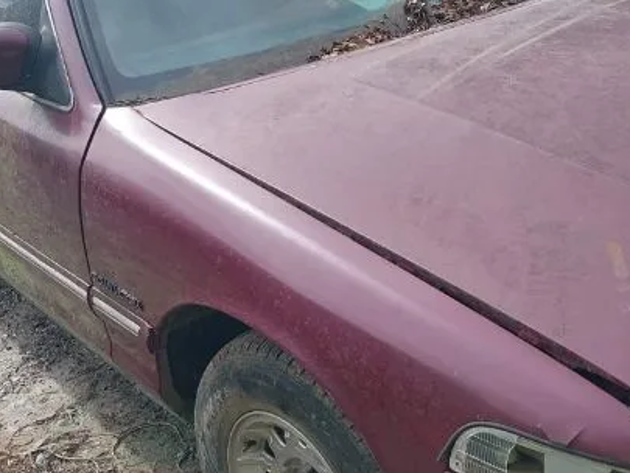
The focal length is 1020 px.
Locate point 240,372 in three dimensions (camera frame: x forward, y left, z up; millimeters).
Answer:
(2226, 156, -287)

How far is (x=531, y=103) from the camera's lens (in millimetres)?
2340

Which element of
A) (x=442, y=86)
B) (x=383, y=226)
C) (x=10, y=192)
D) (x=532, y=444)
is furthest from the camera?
(x=10, y=192)

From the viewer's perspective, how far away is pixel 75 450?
10.6 ft

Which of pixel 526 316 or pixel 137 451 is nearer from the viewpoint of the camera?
pixel 526 316

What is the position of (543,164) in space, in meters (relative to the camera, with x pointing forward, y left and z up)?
(2.07, -0.47, 0.15)

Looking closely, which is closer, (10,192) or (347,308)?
(347,308)

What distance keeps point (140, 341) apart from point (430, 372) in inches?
40.4

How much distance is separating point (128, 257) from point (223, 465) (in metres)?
0.54

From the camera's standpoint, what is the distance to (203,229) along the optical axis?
222cm

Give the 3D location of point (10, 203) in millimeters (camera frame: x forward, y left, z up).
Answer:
(3021, 876, 101)

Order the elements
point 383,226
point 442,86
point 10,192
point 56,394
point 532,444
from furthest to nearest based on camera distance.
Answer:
point 56,394, point 10,192, point 442,86, point 383,226, point 532,444

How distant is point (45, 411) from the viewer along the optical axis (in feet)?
11.4

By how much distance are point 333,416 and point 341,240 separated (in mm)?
336

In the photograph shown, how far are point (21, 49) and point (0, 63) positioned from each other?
6 centimetres

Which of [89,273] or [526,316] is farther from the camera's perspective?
[89,273]

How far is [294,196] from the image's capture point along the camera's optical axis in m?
2.12

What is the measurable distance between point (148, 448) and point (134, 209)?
1.05 m

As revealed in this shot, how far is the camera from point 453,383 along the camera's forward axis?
5.64 ft

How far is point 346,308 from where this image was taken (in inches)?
74.7

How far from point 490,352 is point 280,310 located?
0.49m

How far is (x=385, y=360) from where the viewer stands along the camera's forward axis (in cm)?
182

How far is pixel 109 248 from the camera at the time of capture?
2.56 meters
